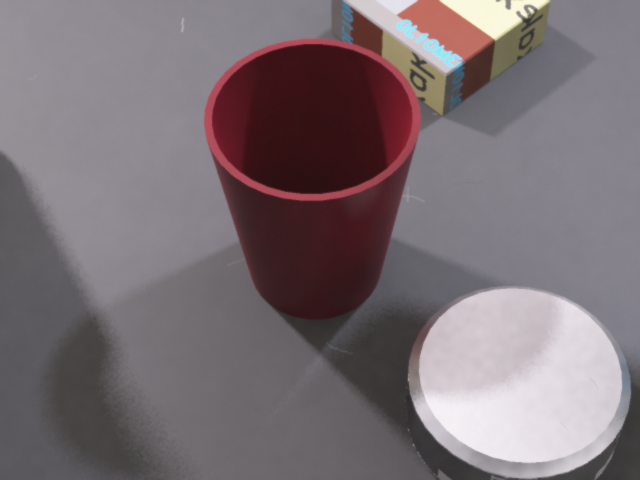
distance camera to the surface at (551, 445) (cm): 48.8
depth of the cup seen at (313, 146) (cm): 56.5
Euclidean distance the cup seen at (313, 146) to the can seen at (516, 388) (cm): 13.8
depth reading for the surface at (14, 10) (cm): 67.8
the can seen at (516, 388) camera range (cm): 50.3
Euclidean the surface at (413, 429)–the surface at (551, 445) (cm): 5.6
